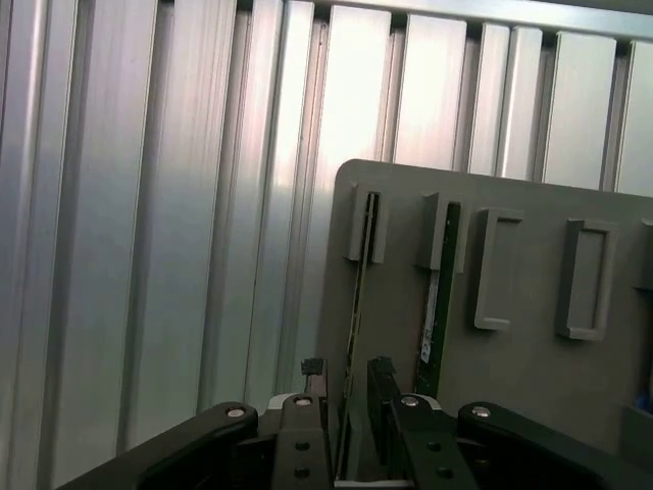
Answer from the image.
Question: the depth at the grey holder at (509, 377)?
Answer: 20.1 centimetres

Question: Depth to pixel (365, 297), please.
Answer: 19.7 centimetres

Question: Say how far the gpu at (356, 296) is from the grey holder at (509, 377).
Answer: 8.9 centimetres

Question: 8.8 centimetres — is the gpu at (356, 296) closer than that to the camera? Write 1 for yes and 0 for no.
Answer: 0

Question: For this image, determine the depth of pixel (109, 210).
Answer: 20.3 centimetres

Question: Distance from pixel (300, 233) to pixel (365, 297)?
Answer: 4.6 centimetres

Question: Work out how far pixel (293, 50) is from the camera's viewpoint.
Answer: 20.4 centimetres

